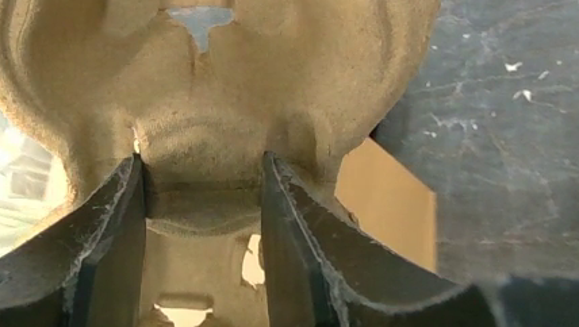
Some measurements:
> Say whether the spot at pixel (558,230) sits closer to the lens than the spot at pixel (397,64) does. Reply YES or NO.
NO
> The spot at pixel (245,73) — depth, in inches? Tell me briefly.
Around 6.0 inches.
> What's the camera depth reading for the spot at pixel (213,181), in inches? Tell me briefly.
5.8 inches, roughly.
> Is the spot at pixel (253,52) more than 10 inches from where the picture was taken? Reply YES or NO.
NO
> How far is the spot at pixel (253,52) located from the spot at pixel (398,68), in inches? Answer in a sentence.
My estimate is 1.6 inches.
